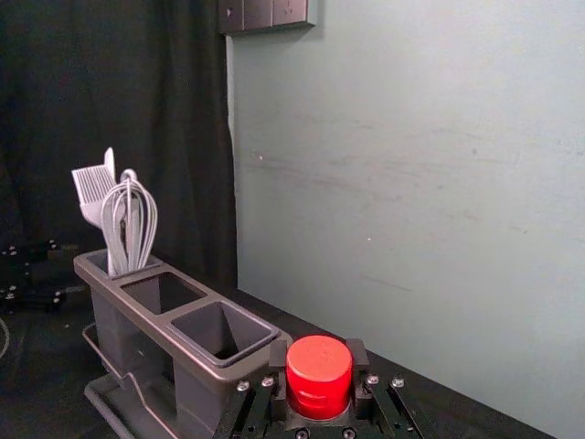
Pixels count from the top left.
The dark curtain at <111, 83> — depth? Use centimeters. 79.3 cm
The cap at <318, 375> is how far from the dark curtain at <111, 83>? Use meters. 0.862 m
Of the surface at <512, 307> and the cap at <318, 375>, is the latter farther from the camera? no
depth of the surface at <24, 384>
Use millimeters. 394 mm
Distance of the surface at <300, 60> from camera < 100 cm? yes
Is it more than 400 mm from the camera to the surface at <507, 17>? yes
